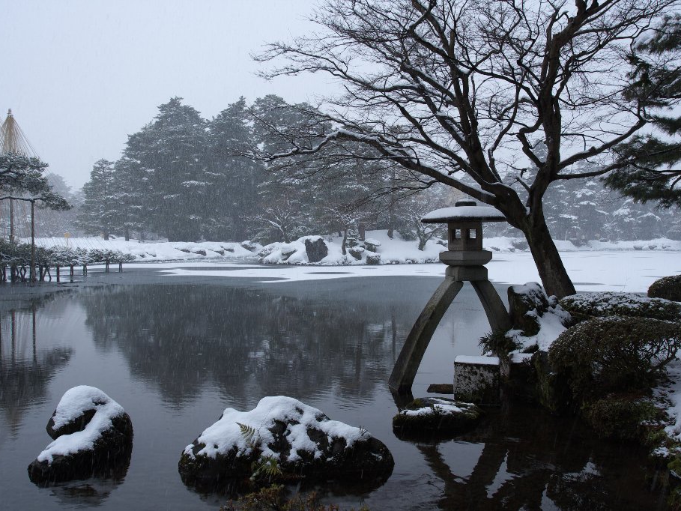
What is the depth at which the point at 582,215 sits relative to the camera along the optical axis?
6290 centimetres

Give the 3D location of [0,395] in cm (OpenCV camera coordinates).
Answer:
(-469, 194, 723)

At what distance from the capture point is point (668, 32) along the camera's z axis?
9140 mm

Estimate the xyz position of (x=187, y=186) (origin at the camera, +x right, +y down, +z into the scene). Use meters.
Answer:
(-14.84, -6.66, 51.29)

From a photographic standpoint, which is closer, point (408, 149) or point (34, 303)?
point (408, 149)

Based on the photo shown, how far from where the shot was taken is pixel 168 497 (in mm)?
4510

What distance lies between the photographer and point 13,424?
613cm

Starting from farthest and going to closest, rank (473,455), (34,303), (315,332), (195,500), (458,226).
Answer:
1. (34,303)
2. (315,332)
3. (458,226)
4. (473,455)
5. (195,500)

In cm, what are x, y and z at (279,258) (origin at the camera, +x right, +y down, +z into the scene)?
(-474, 26, 4140)

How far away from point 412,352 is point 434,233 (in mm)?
40012

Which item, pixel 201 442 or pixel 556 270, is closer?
pixel 201 442

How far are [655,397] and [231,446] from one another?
4477 mm

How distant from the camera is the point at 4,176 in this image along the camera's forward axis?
2383cm

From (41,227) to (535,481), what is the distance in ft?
258

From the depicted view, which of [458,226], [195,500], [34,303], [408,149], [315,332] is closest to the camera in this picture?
[195,500]

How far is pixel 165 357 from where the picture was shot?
9755 mm

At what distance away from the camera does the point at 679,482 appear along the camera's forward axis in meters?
4.73

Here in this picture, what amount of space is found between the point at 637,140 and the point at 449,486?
25.7 feet

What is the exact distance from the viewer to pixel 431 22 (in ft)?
30.5

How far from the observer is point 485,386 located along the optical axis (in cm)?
725

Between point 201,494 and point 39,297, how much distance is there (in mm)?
17445

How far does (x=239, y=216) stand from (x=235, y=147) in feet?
22.8

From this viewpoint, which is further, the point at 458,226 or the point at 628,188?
the point at 628,188
